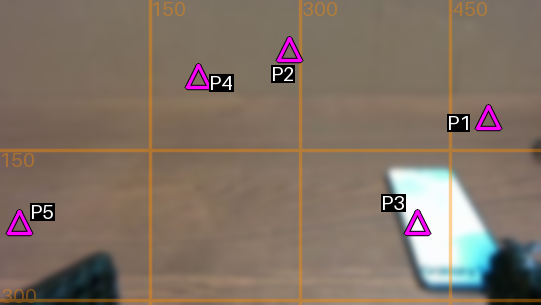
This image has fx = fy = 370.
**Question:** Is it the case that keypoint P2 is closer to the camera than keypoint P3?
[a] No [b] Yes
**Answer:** [a]

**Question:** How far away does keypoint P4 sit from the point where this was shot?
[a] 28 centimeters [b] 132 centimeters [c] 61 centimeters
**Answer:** [c]

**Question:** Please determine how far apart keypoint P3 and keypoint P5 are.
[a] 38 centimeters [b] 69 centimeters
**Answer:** [a]

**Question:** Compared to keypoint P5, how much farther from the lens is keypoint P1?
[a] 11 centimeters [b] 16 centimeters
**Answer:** [b]

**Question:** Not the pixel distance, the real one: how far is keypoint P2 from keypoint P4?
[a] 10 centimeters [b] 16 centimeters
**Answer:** [b]

